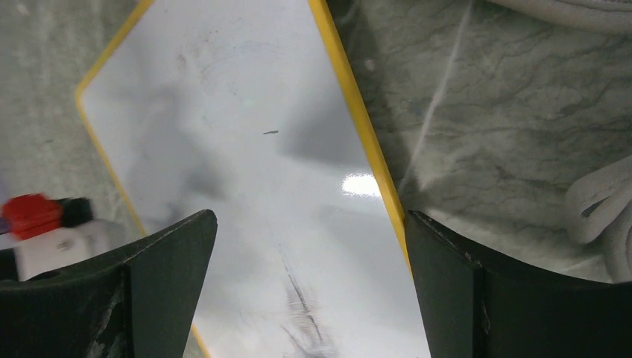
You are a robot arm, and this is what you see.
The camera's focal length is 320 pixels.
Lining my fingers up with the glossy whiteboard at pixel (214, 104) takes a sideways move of 6 cm to the left.
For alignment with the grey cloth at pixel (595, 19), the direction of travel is right.
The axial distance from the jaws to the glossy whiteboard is 9 cm.
